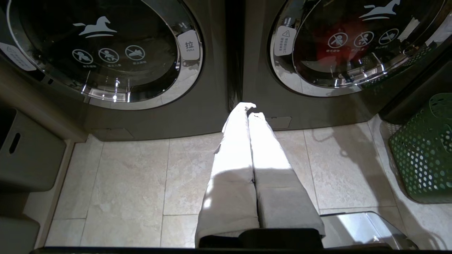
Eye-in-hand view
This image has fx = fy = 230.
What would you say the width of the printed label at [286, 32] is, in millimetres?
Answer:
54 millimetres.
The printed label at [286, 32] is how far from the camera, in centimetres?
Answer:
63.2 centimetres.
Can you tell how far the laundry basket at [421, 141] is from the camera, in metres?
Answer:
0.890 metres.
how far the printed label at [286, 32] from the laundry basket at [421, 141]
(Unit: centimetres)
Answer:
71.8 centimetres.
